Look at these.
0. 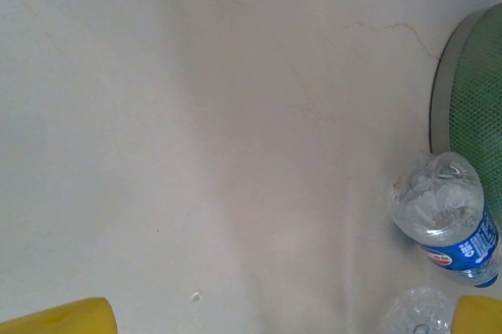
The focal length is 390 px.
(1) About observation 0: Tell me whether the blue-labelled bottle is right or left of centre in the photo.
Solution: Right.
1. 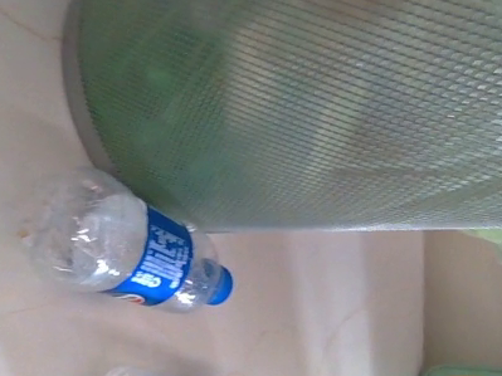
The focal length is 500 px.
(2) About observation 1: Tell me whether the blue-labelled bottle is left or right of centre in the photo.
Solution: Left.
